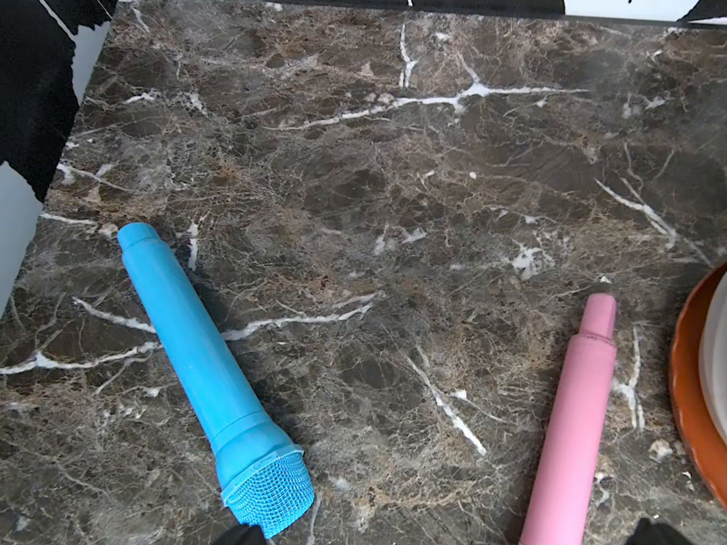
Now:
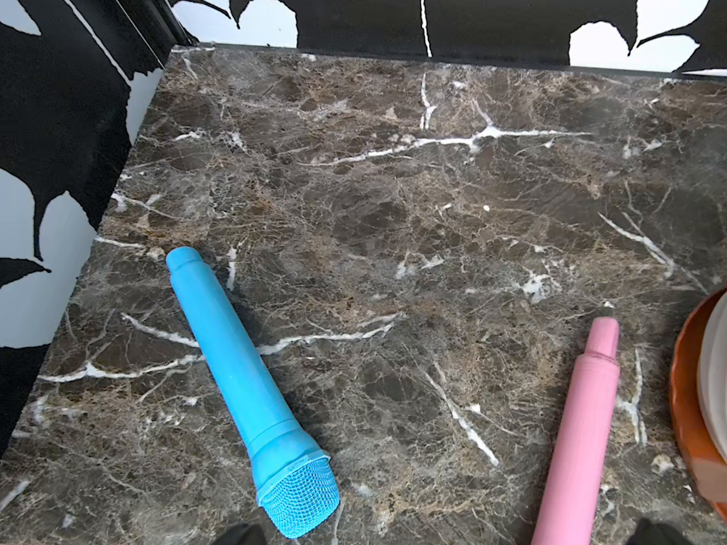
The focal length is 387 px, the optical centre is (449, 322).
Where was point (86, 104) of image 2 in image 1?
[22, 62]
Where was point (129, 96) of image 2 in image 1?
[74, 53]
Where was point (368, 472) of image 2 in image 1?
[346, 465]
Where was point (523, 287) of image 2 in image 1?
[512, 262]
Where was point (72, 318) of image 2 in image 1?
[18, 303]
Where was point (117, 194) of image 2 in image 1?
[63, 165]
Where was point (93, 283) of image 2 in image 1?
[40, 265]
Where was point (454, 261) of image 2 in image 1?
[438, 234]
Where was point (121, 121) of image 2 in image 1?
[66, 82]
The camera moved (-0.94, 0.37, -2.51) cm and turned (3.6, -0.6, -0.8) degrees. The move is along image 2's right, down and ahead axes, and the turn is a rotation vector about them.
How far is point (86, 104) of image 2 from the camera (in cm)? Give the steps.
Match in image 1: (22, 62)
Lens distortion: small, but non-square pixels can throw off triangulation
Depth by eye ≈ 36.7 cm
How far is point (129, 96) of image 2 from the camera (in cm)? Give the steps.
Match in image 1: (74, 53)
Lens distortion: small, but non-square pixels can throw off triangulation
Depth by eye ≈ 41.4 cm
